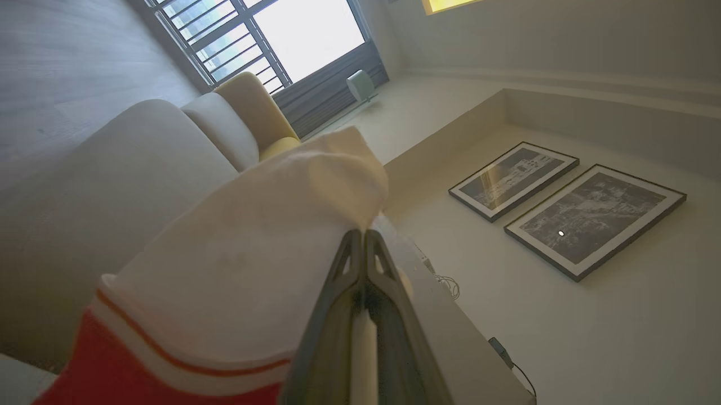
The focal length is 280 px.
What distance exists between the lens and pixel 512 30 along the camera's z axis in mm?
1823

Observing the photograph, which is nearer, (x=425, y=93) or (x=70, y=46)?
(x=70, y=46)

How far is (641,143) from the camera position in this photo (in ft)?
4.236

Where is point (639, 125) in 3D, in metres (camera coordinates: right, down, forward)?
(1.365, -0.334, 1.264)

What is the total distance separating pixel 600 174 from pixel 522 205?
405 mm

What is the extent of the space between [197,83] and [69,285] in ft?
9.436

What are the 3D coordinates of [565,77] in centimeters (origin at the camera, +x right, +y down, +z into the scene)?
(127.6, -71.7, 164.7)

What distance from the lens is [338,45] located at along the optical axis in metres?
3.110

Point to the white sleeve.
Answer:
(253, 264)

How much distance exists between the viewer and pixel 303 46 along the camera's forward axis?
3.012m

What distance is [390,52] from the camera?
315.2 cm

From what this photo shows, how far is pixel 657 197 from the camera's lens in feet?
3.713

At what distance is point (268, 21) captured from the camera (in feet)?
9.268

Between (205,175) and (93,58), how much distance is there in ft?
3.662

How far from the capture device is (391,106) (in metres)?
2.579

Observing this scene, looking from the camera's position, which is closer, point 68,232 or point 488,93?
point 68,232

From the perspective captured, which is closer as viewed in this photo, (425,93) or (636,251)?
(636,251)

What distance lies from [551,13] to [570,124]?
65.6 centimetres
